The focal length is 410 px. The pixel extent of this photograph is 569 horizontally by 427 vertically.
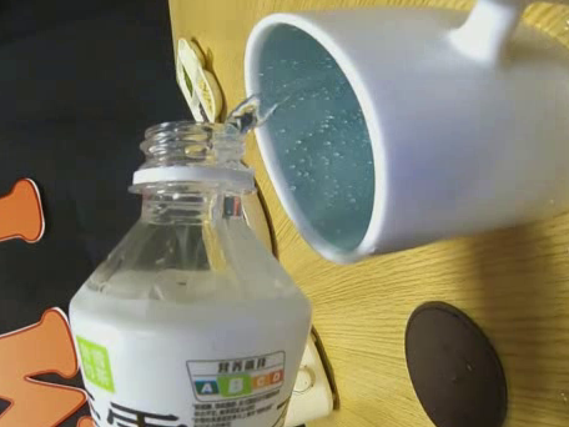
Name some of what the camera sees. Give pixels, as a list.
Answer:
- cup [451,140]
- small pale disc [197,78]

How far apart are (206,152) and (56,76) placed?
39.97 inches

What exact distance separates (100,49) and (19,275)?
0.683m

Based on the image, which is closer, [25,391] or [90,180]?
[25,391]

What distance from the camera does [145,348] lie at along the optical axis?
6.9 centimetres

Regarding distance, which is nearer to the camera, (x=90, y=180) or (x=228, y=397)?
(x=228, y=397)

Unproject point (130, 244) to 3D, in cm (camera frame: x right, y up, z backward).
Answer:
(-3.5, -0.7, -8.8)

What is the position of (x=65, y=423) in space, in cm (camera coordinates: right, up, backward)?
(-41.1, -45.4, -60.1)

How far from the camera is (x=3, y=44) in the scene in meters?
0.871

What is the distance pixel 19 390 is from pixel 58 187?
1.630ft

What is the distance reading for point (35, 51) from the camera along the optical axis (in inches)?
34.64

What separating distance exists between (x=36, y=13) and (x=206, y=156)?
125.8cm

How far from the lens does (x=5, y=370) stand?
61.2 cm

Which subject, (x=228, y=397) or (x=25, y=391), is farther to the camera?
(x=25, y=391)

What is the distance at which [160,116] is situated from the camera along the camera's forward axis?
87.3 centimetres

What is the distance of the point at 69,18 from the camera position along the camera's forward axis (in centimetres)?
92.7

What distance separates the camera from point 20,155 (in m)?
0.788

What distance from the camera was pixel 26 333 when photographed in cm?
64.7
